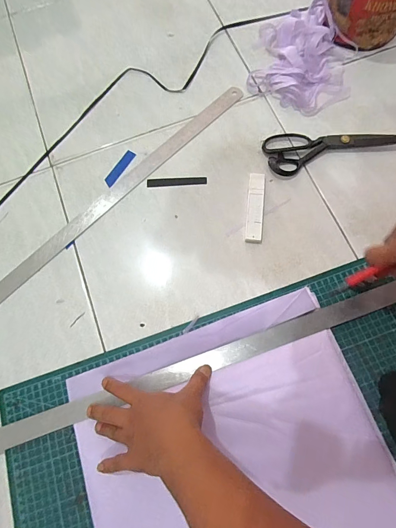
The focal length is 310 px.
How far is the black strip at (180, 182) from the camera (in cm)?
51.6
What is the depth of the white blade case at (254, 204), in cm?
49.2
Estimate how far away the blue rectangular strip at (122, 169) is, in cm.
52.7
